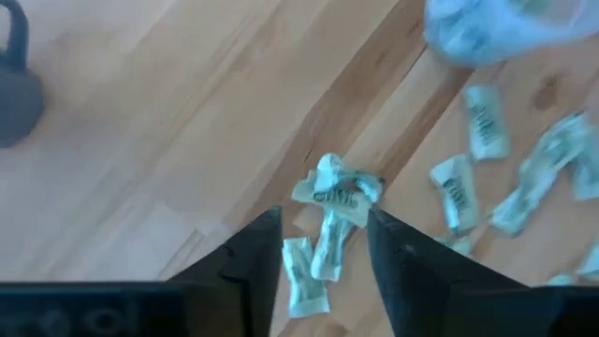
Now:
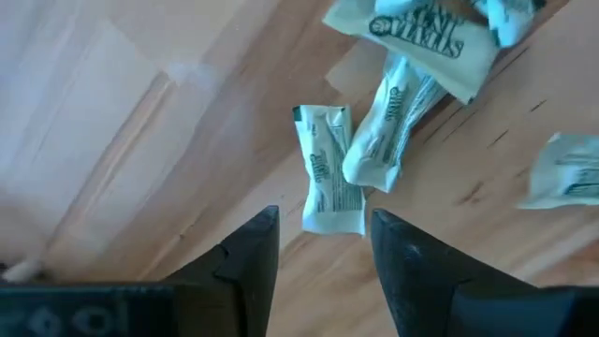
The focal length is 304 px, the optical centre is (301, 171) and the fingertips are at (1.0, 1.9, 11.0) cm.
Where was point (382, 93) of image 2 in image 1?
[325, 227]
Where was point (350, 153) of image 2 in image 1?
[314, 261]
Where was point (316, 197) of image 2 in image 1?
[297, 292]
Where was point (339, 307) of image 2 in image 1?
out of view
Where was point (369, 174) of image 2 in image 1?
[325, 272]
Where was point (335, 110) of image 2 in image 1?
[302, 240]
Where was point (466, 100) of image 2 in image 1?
[363, 227]
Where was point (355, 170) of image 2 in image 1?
[318, 270]
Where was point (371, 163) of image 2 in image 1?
[325, 265]
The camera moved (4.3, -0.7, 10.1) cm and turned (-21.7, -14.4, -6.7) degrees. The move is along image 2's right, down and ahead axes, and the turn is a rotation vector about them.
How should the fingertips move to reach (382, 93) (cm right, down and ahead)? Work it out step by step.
In image 1: (325, 227)
Lens distortion: small, but the point shifts too little to triangulate reliably
Depth ≈ 11.9 cm
Right of the camera = (x − centre x) × depth ÷ focal length = (382 − 301) × 11.9 ÷ 304 = 3.2 cm
Down from the camera = (y − centre y) × depth ÷ focal length = (93 − 171) × 11.9 ÷ 304 = -3.1 cm
Offset = (right, down, depth) − fingertips = (3.2, -3.1, 11.9) − (1.0, 1.9, 11.0) = (2.2, -5.0, 0.9) cm
Between the fingers? no
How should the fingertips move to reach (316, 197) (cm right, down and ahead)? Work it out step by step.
In image 1: (297, 292)
Lens distortion: small
Corrected for the turn = (297, 292) rotated by (21.7, 14.4, 6.7) degrees = (366, 175)
Shift in x = 366 − 316 = 50 px
Pixels from centre = 366 − 301 = 65 px
Depth = (focal length × move right − pixels from centre × move ahead) ÷ shift = (304 × 4.3 − 65 × 10.1) ÷ 50 = (1307.2 − 656.5) ÷ 50 = 650.7 ÷ 50 = 13.0 cm
Right of the camera = (x − centre x) × depth ÷ focal length = (316 − 301) × 13.0 ÷ 304 = 0.6 cm
Down from the camera = (y − centre y) × depth ÷ focal length = (197 − 171) × 13.0 ÷ 304 = 1.1 cm
Offset = (right, down, depth) − fingertips = (0.6, 1.1, 13.0) − (1.0, 1.9, 11.0) = (-0.4, -0.8, 2.0) cm
Between the fingers? no
